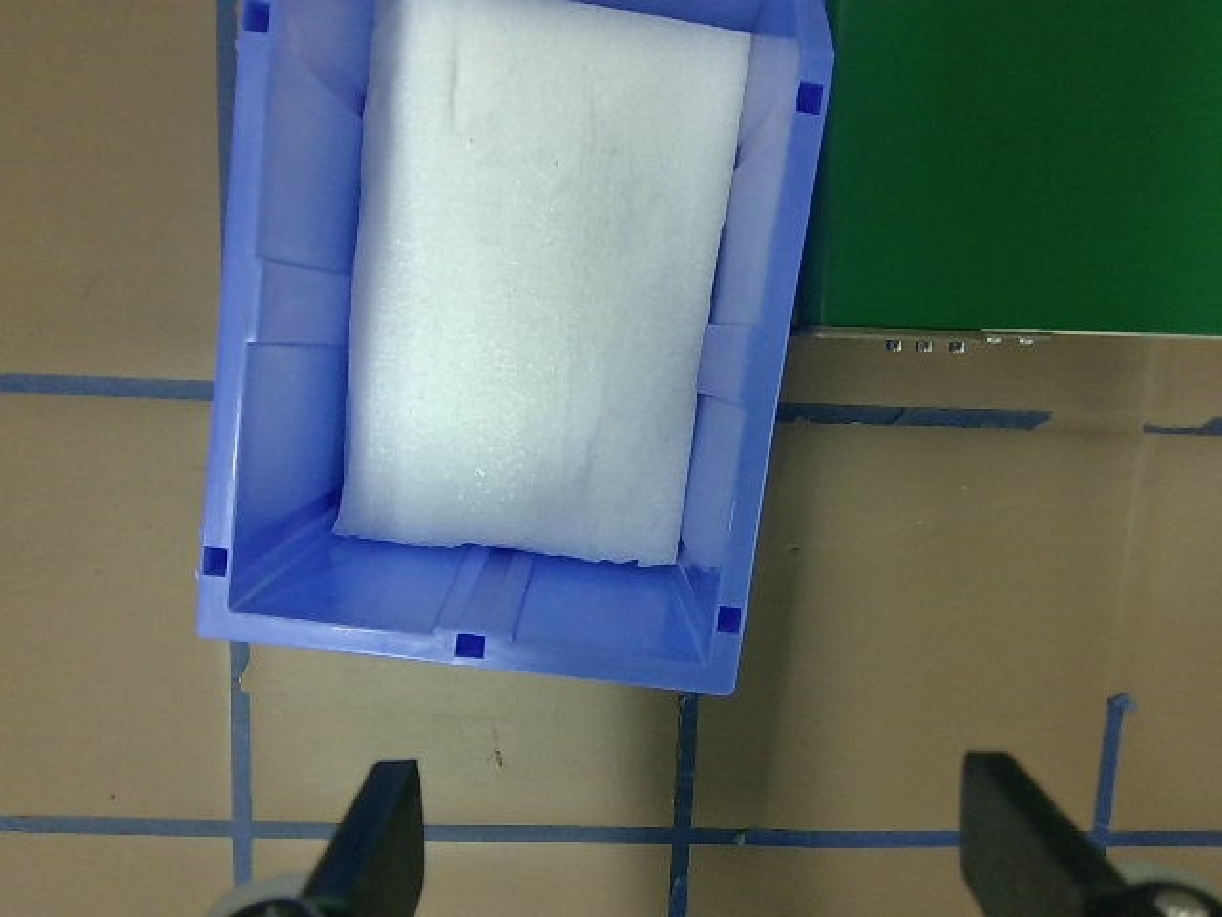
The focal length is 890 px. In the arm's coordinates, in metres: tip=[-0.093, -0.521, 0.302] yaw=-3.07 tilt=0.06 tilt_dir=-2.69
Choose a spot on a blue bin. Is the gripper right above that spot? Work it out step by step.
Blue bin: pixel (281, 581)
Going straight down, the gripper lands at: (617, 528)
Offset right in the image: about -0.139 m
Offset up in the image: about -0.007 m
Image right, in the arm's axes = (cos(yaw), sin(yaw)) = (cos(-3.07), sin(-3.07)) = (-0.997, -0.072)
Image up, in the arm's axes = (-sin(yaw), cos(yaw)) = (0.072, -0.997)
Move = offset right * image right + offset up * image up = -0.139 * (-0.997, -0.072) + (-0.007) * (0.072, -0.997) = (0.138, 0.017) m
New position = tip + move = (-0.093, -0.521) + (0.138, 0.017) = (0.045, -0.504) m
Distance to move = sqrt(0.138^2 + 0.017^2) = 0.139 m
Lined up (within 0.02 m)? 0.139 >= 0.02, so no
